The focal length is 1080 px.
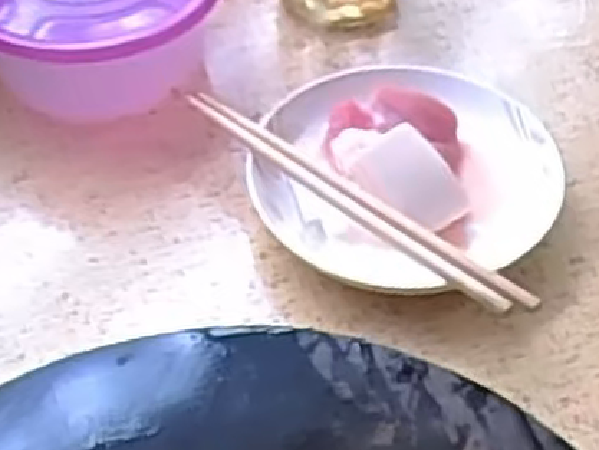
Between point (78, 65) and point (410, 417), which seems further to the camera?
point (78, 65)

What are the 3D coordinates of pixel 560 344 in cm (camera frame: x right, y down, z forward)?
(13.5, 6.1, 55.5)

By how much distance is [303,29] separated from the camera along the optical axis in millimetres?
743

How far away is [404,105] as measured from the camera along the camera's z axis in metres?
0.629

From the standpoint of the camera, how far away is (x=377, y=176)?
0.582m

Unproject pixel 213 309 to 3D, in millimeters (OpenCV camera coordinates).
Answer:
(-46, 45, 576)

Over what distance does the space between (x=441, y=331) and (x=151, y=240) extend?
16.9 cm

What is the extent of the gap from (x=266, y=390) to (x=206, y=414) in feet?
0.100

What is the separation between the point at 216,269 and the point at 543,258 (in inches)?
6.99

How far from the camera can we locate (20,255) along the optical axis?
1.957 ft

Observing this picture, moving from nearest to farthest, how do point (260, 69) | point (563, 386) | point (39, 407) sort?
point (39, 407) < point (563, 386) < point (260, 69)

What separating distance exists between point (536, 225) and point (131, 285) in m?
0.226

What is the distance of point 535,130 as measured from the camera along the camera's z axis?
24.72 inches

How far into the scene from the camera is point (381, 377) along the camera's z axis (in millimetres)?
489

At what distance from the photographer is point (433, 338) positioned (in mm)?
557

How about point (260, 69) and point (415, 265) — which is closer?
point (415, 265)

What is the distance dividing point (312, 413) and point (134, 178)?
22.3 centimetres

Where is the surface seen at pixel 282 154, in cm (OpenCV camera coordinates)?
(-0.9, -3.8, 59.6)

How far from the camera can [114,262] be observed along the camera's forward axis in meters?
0.594

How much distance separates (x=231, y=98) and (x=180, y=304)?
0.565 ft

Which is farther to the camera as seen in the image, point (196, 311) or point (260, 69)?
point (260, 69)

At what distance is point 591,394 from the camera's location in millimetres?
533

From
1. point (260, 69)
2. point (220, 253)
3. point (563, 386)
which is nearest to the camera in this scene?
point (563, 386)
